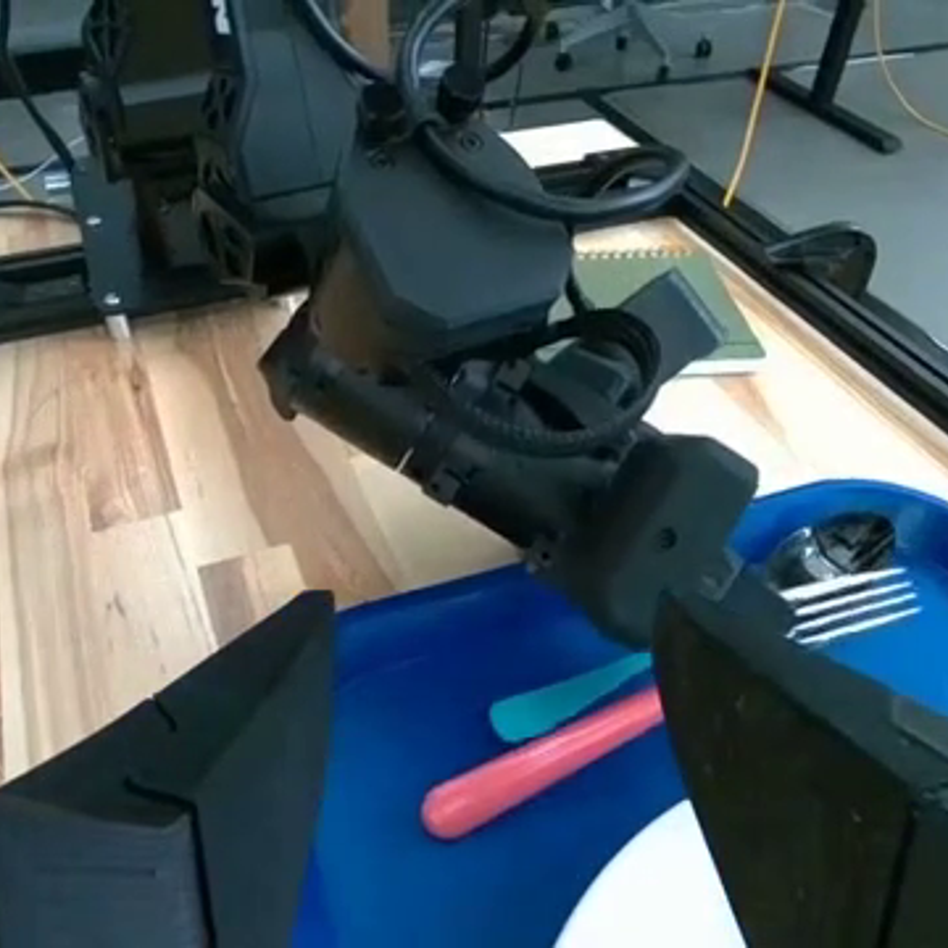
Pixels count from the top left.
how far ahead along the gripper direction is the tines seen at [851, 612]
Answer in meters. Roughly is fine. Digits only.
0.24
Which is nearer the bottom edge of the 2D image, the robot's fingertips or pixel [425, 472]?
the robot's fingertips
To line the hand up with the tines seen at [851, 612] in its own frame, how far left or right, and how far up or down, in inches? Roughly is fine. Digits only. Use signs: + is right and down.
+7, +5
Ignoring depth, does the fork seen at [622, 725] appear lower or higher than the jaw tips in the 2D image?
lower
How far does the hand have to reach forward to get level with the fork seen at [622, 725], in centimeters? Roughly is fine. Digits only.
18
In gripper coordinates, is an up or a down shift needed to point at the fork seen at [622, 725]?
down
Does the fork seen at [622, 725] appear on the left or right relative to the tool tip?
right
